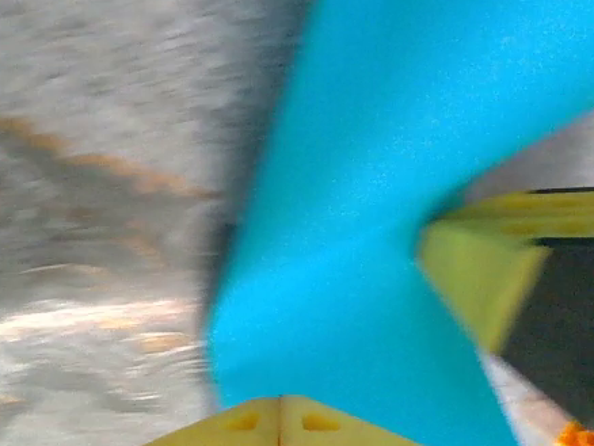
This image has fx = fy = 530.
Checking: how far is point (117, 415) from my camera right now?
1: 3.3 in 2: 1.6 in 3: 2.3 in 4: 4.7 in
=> 4
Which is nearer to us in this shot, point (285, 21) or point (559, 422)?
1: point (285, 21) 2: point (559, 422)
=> 1
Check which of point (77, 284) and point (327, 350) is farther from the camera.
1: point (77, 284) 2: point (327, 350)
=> 2
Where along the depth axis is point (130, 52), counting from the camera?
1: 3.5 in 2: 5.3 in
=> 1
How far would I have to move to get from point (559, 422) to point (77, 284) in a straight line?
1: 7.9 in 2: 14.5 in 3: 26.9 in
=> 2
